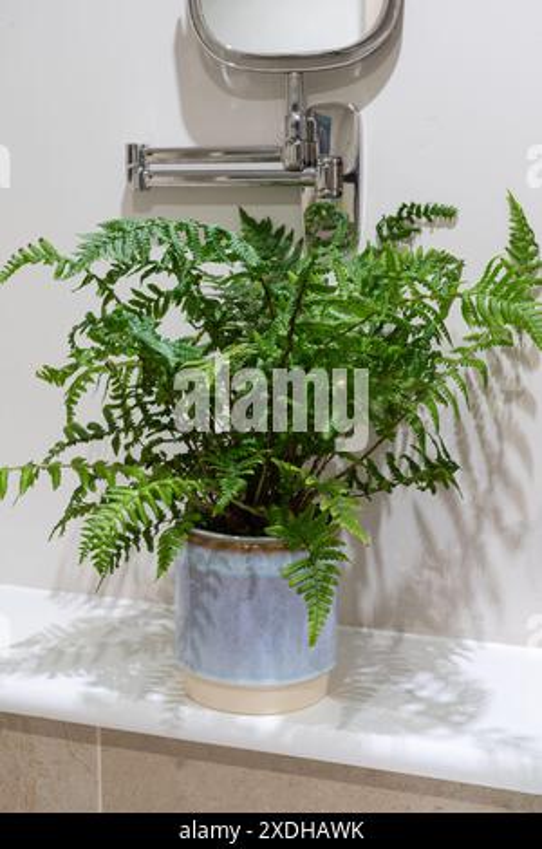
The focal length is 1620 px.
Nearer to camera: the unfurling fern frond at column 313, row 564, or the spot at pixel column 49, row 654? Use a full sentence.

The nearer to the camera, of the unfurling fern frond at column 313, row 564 and the spot at pixel column 49, row 654, is the unfurling fern frond at column 313, row 564.

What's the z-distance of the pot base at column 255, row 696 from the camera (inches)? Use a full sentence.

The camera sees the pot base at column 255, row 696 at a depth of 55.0 inches.

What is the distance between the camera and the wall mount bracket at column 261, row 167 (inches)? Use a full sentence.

In camera coordinates, the wall mount bracket at column 261, row 167 has a depth of 62.0 inches.

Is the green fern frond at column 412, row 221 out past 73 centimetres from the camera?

yes

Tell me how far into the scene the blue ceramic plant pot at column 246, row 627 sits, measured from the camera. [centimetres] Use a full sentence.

The blue ceramic plant pot at column 246, row 627 lies at roughly 137.8 centimetres from the camera.

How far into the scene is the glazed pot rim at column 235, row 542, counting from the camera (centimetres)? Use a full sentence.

Measured from the camera, the glazed pot rim at column 235, row 542 is 137.1 centimetres away.

